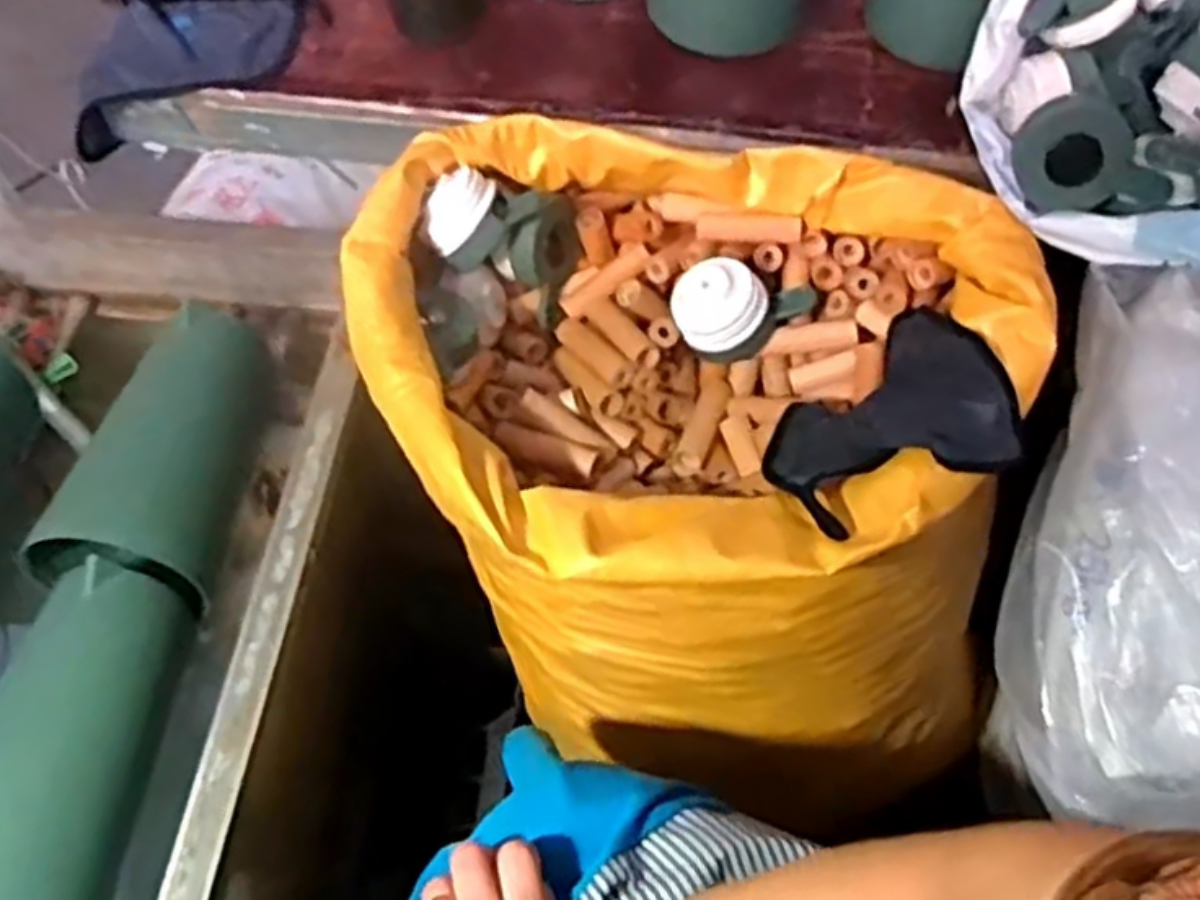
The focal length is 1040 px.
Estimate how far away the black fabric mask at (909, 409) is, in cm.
69.1
